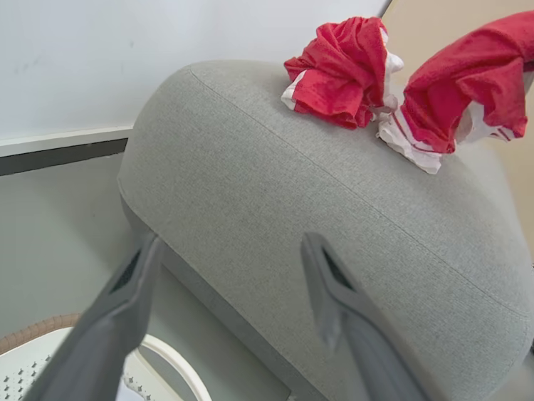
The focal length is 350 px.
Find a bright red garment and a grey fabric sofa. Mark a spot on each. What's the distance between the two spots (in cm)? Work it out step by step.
Bright red garment: pixel (478, 81), depth: about 34.7 cm
Grey fabric sofa: pixel (337, 215), depth: about 37.7 cm
Offset in the image plane: about 19.5 cm
Depth offset = 37.7 - 34.7 = 3.0 cm
Straight-line distance = sqrt(offset in the image plane^2 + depth offset^2) = sqrt(19.5^2 + 3.0^2) = 19.7 cm
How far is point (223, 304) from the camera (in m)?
0.50
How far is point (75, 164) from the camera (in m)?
0.72
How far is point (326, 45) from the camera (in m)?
0.40
